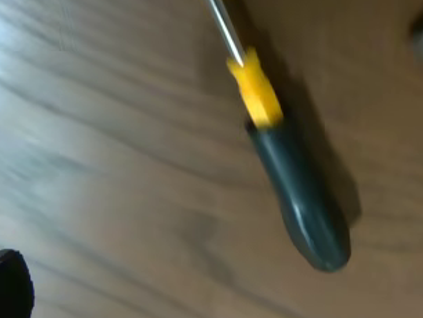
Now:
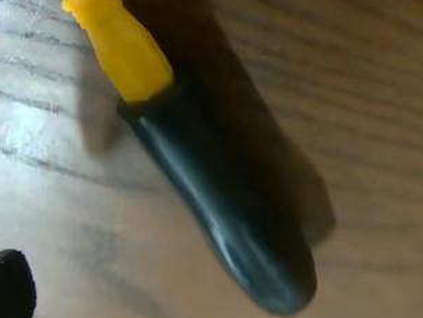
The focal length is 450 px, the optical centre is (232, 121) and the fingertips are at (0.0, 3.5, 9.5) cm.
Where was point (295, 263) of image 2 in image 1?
[342, 234]
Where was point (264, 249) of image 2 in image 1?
[326, 221]
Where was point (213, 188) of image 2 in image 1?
[298, 180]
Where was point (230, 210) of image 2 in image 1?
[307, 195]
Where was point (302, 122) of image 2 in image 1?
[346, 143]
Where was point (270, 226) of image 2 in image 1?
[328, 206]
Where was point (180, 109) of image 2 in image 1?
[286, 132]
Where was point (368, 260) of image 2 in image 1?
[382, 241]
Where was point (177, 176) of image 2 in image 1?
[277, 172]
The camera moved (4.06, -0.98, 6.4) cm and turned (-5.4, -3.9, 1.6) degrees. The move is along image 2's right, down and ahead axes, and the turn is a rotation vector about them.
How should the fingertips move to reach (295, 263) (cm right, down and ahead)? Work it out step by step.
Same point in image 1: (342, 234)
Lens distortion: small
With the camera's turn undone = (342, 234) rotated by (5.4, 3.9, -1.6) degrees = (375, 188)
Shift in x = 375 - 295 = 80 px
Pixels from centre = 375 - 232 = 143 px
Depth = (focal length * move right - pixels from centre * move ahead) / shift = (450 * 4.06 - 143 * 6.4) / 80 = (1827 - 915.2) / 80 = 911.8 / 80 = 11.4 cm
Right of the camera = (x - centre x) * depth / focal length = (295 - 232) * 11.4 / 450 = 1.6 cm
Down from the camera = (y - centre y) * depth / focal length = (263 - 121) * 11.4 / 450 = 3.6 cm
From the fingertips = (right, down, depth) - fingertips = (1.6, 3.6, 11.4) - (0.0, 3.5, 9.5) = (1.6, 0.1, 1.9) cm
Would closing now pinch that exact spot? no
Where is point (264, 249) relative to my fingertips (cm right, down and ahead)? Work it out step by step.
Same point in image 1: (326, 221)
Lens distortion: small
With the camera's turn undone = (326, 221) rotated by (5.4, 3.9, -1.6) degrees = (359, 175)
Shift in x = 359 - 264 = 95 px
Pixels from centre = 359 - 232 = 127 px
Depth = (focal length * move right - pixels from centre * move ahead) / shift = (450 * 4.06 - 127 * 6.4) / 95 = (1827 - 812.8) / 95 = 1014.2 / 95 = 10.7 cm
Right of the camera = (x - centre x) * depth / focal length = (264 - 232) * 10.7 / 450 = 0.8 cm
Down from the camera = (y - centre y) * depth / focal length = (249 - 121) * 10.7 / 450 = 3.0 cm
From the fingertips = (right, down, depth) - fingertips = (0.8, 3.0, 10.7) - (0.0, 3.5, 9.5) = (0.8, -0.5, 1.2) cm
Would closing now pinch that exact spot? maybe
